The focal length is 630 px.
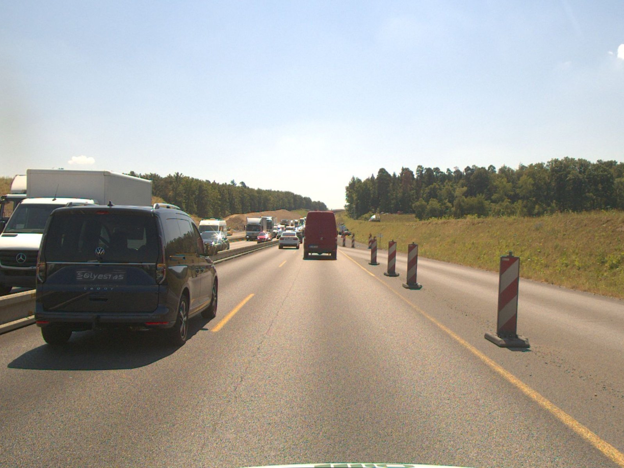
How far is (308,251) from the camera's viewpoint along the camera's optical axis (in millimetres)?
36748

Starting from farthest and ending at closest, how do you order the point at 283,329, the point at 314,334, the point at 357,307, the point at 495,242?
the point at 495,242, the point at 357,307, the point at 283,329, the point at 314,334

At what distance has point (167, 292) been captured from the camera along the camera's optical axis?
287 inches

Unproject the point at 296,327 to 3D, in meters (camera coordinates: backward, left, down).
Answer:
(-10.09, 0.24, 1.42)

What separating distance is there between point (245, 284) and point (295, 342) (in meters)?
9.38

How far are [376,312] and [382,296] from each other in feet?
9.52

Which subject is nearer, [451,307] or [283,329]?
[283,329]

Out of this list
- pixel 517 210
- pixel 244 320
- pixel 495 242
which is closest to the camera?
pixel 244 320

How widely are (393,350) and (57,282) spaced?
161 inches

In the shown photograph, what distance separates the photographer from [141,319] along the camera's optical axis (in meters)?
6.89

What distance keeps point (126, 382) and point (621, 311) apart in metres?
10.3

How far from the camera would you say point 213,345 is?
8.37m

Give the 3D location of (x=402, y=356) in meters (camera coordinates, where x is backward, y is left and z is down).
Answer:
(-7.83, -1.13, 1.46)

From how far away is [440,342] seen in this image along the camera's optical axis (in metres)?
8.81

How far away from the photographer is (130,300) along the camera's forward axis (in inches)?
271

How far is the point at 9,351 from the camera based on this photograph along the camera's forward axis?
7992 millimetres

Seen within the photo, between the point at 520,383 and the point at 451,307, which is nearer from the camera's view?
the point at 520,383

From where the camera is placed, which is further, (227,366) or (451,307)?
(451,307)

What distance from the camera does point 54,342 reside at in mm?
7377

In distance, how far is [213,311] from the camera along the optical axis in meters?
11.6

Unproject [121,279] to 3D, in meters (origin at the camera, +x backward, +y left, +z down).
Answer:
(-6.95, 2.08, 0.47)

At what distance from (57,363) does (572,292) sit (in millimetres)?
13949

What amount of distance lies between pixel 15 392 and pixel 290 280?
45.3 feet
